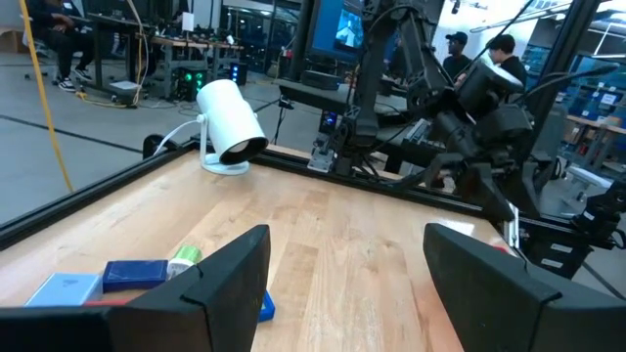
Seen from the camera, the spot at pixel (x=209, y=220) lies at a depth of fifty centimetres.
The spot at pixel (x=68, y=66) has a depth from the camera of three hundred ninety-three centimetres.
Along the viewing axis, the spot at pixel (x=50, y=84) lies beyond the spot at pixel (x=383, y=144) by two hundred ninety-seven centimetres.
